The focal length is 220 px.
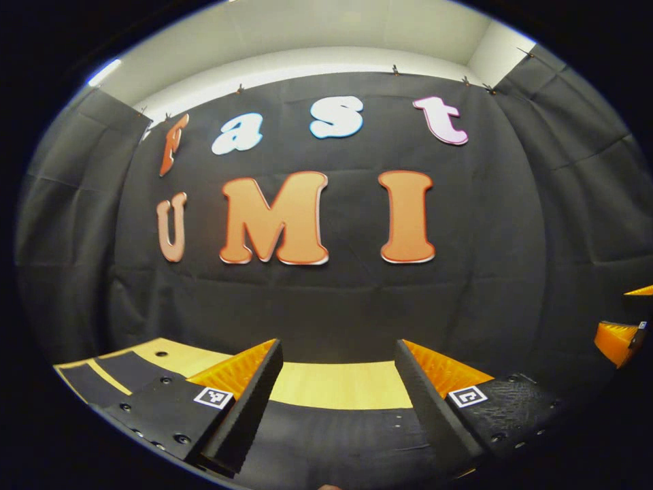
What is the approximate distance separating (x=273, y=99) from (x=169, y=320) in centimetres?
127.9

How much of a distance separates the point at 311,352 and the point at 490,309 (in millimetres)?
641

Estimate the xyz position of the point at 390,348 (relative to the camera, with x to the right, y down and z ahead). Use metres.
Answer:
(0.220, 0.407, 0.656)

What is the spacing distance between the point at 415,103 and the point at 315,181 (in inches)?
22.46

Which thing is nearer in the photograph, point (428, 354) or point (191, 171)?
point (428, 354)

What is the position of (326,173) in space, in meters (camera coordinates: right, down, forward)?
(-0.003, -0.267, 0.687)

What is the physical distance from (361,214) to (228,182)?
20.19 inches

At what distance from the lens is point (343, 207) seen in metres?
0.677

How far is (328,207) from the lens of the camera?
0.682 metres

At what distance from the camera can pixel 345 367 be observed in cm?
64.6

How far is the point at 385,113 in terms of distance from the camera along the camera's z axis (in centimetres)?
66.8

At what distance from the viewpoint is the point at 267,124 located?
0.741 meters

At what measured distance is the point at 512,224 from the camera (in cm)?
53.7

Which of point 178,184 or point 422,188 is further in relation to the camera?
point 178,184

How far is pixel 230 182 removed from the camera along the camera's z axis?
2.410 feet

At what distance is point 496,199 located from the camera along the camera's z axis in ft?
1.864
